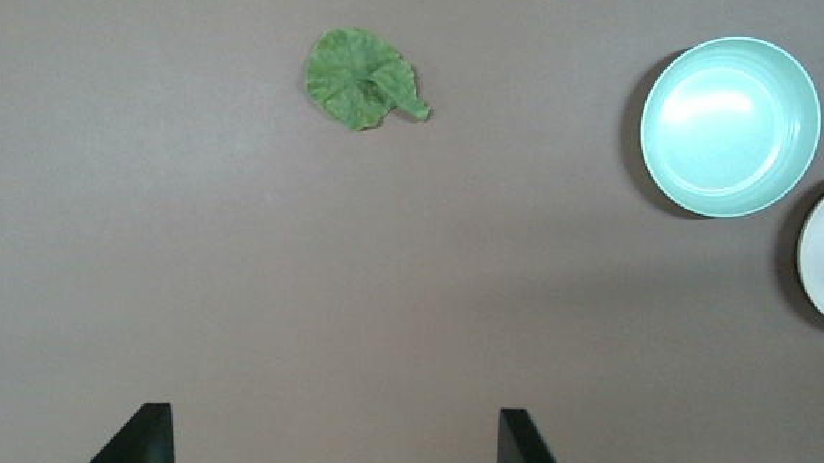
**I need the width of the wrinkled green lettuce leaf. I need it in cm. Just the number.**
12

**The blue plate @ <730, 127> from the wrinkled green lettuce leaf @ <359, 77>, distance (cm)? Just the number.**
43

